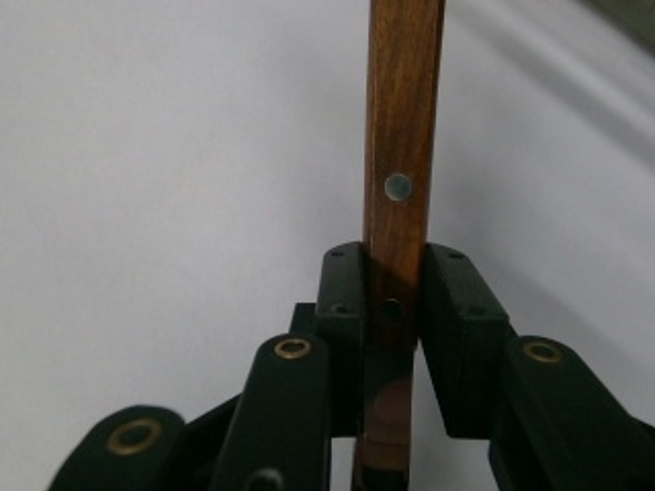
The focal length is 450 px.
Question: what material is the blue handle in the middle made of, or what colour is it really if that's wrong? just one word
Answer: brown

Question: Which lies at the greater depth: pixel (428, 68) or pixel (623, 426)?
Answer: pixel (428, 68)

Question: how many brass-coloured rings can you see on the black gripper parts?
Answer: there are three brass-coloured rings.

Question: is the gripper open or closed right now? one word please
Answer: closed

